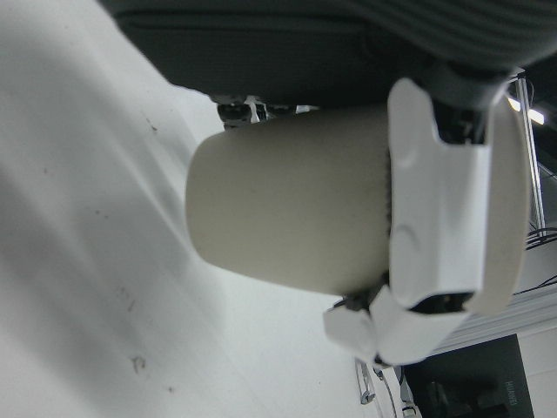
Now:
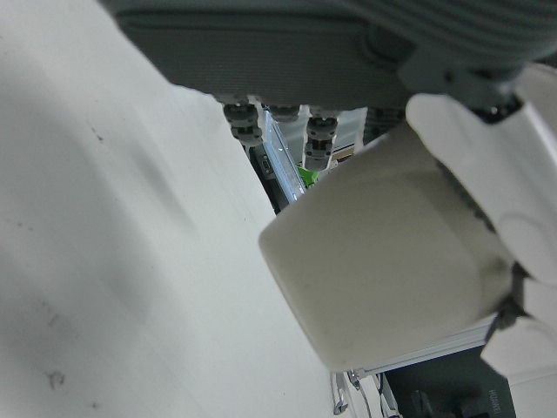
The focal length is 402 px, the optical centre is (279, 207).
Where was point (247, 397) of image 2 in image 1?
[290, 385]
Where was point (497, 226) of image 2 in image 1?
moved
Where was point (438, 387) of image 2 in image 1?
[453, 379]
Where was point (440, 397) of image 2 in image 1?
[456, 389]
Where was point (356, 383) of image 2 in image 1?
[379, 374]
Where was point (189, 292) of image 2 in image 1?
[236, 281]
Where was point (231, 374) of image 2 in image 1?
[275, 362]
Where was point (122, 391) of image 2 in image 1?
[191, 376]
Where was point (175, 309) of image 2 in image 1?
[226, 298]
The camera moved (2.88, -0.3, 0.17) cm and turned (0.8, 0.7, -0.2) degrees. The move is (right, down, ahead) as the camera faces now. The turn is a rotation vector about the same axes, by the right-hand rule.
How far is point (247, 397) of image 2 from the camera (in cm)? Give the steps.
Same point in image 1: (290, 385)
Lens distortion: small
With the camera's turn undone = (290, 385) rotated by (-0.8, -0.7, 0.2) degrees = (285, 392)
Shift in x = 285 - 247 = 38 px
Pixels from centre = 285 - 279 = 6 px
Depth = (focal length × move right - pixels from centre × move ahead) / shift = (402 × 2.88 - 6 × 0.17) / 38 = (1157.76 - 1.02) / 38 = 1156.74 / 38 = 30.4 cm
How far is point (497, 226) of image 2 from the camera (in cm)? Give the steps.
Same point in image 1: it moved, so can't triangulate
Depth ≈ 8.3 cm
